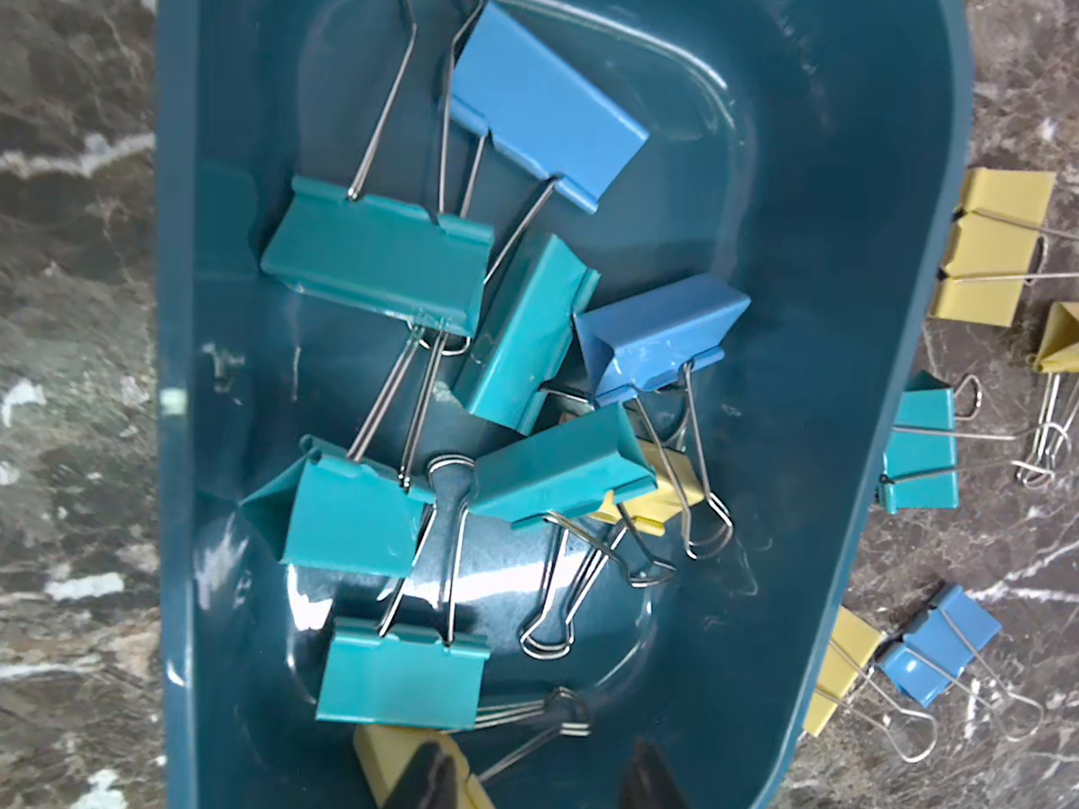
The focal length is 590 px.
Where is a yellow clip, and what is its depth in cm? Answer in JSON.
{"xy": [388, 746], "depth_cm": 17.7}
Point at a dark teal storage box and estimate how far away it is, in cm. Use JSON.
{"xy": [771, 33], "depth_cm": 15.2}
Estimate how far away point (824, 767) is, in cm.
29.4
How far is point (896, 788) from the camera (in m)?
0.318
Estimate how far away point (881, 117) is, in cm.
14.3
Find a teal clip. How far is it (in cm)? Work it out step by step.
Location: (559, 471)
Endpoints: (472, 506), (638, 445)
Span in pixels = sqrt((638 - 472)^2 + (506 - 445)^2) = 177 px
True span ≈ 5.1 cm
Depth = focal length * true span / span in pixels = 590 * 5.1 / 177 = 17.0 cm
